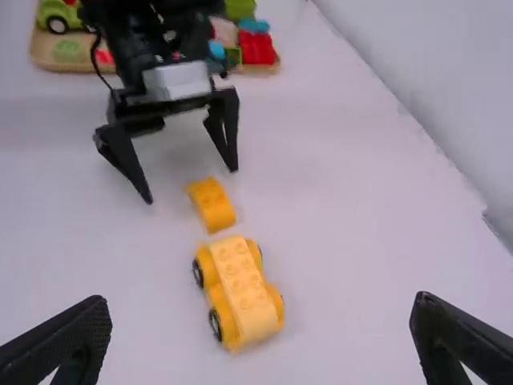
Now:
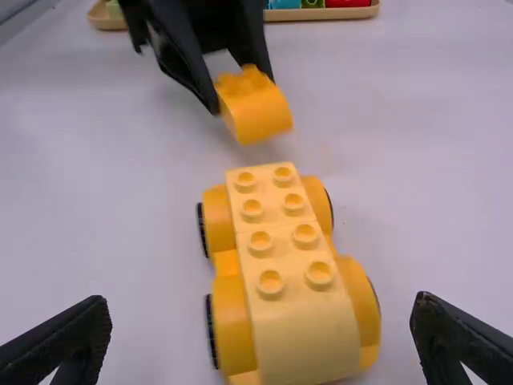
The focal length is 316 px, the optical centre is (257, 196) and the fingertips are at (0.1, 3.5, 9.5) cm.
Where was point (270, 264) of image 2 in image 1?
[242, 295]
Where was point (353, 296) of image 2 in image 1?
[275, 305]
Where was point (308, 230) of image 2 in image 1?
[255, 277]
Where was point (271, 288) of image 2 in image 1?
[245, 306]
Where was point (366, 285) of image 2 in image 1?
[280, 299]
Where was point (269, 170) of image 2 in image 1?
[233, 245]
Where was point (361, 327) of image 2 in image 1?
[278, 315]
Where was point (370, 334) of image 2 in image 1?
[281, 317]
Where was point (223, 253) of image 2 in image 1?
[214, 286]
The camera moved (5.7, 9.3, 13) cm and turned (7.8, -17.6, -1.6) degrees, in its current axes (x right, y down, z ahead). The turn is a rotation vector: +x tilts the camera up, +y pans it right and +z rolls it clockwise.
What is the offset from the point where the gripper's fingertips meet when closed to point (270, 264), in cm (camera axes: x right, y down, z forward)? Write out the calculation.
Same point in image 1: (242, 295)
Lens distortion: small
Without the rotation = (242, 295) rotated by (-7.8, 17.6, 1.6) degrees = (339, 350)
Parallax in y = 350 - 264 = 86 px
Pixels from centre = 350 - 196 = 154 px
Depth = (focal length × move down - pixels from centre × move ahead) / parallax = (316 × 9.3 - 154 × 13) / 86 = (2938.8 - 2002) / 86 = 936.8 / 86 = 10.9 cm
Right of the camera = (x - centre x) × depth / focal length = (270 - 257) × 10.9 / 316 = 0.4 cm
Down from the camera = (y - centre y) × depth / focal length = (264 - 196) × 10.9 / 316 = 2.3 cm
Offset = (right, down, depth) - fingertips = (0.4, 2.3, 10.9) - (0.1, 3.5, 9.5) = (0.3, -1.2, 1.4) cm
Between the fingers? no
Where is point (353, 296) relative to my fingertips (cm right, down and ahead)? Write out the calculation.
Same point in image 1: (275, 305)
Lens distortion: small
Without the rotation = (275, 305) rotated by (-7.8, 17.6, 1.6) degrees = (378, 368)
Parallax in y = 368 - 296 = 72 px
Pixels from centre = 368 - 196 = 172 px
Depth = (focal length × move down - pixels from centre × move ahead) / parallax = (316 × 9.3 - 172 × 13) / 72 = (2938.8 - 2236) / 72 = 702.8 / 72 = 9.8 cm
Right of the camera = (x - centre x) × depth / focal length = (353 - 257) × 9.8 / 316 = 3.0 cm
Down from the camera = (y - centre y) × depth / focal length = (296 - 196) × 9.8 / 316 = 3.1 cm
Offset = (right, down, depth) - fingertips = (3.0, 3.1, 9.8) - (0.1, 3.5, 9.5) = (2.9, -0.4, 0.3) cm
Between the fingers? maybe
